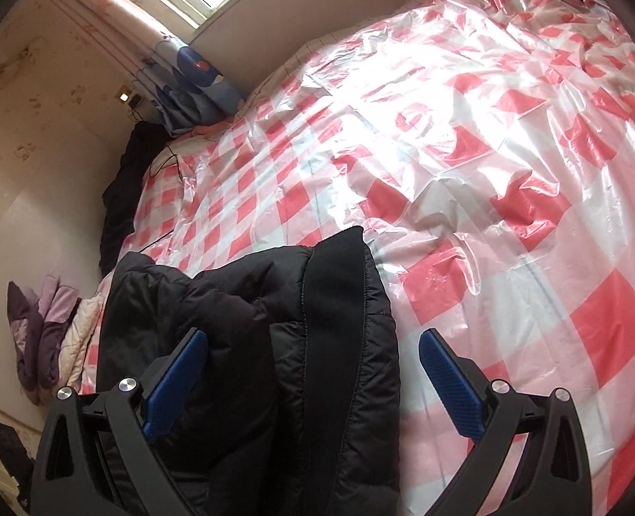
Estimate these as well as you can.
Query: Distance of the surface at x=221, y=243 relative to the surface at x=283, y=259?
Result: Somewhere around 268 mm.
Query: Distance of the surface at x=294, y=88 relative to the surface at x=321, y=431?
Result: Somewhere around 723 mm.
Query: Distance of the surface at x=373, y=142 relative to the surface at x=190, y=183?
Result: Somewhere around 571 mm.
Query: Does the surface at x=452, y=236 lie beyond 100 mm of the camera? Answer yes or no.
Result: Yes
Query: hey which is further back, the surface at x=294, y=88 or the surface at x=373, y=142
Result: Farther: the surface at x=294, y=88
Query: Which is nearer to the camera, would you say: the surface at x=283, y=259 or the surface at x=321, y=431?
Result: I'd say the surface at x=321, y=431.
